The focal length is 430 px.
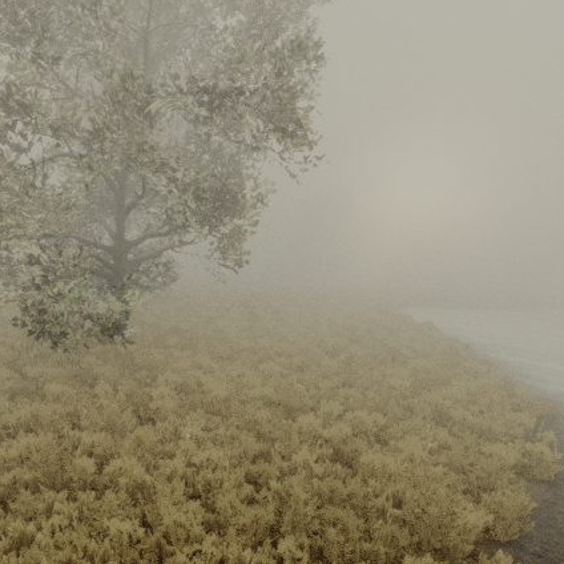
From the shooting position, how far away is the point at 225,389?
10.0 m

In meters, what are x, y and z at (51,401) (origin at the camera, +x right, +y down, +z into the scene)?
(-4.62, 2.40, 8.00)

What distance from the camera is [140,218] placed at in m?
22.4

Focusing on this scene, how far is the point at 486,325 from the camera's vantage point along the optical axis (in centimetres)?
3427

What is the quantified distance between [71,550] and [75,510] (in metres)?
1.00

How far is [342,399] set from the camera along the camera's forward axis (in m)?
10.4

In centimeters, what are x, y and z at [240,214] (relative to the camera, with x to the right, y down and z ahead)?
(-126, -188, 1267)

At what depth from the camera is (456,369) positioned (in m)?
15.5

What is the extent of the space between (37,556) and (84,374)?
711 centimetres

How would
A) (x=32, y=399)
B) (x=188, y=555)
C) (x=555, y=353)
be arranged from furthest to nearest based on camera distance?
(x=555, y=353) → (x=32, y=399) → (x=188, y=555)

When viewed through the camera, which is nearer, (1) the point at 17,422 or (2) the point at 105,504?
(2) the point at 105,504

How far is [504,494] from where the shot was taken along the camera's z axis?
7.29m

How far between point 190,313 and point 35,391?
11.6m

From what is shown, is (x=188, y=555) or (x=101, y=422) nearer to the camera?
(x=188, y=555)

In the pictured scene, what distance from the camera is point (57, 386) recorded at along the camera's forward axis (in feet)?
27.9

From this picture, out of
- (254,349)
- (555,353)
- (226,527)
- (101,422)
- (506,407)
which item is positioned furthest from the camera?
(555,353)

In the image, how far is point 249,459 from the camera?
720cm

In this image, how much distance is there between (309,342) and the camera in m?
17.0

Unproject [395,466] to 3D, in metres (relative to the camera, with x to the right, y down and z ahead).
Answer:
(1.88, 3.10, 6.93)

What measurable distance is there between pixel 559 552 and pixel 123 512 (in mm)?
6194

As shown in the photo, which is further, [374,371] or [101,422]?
[374,371]
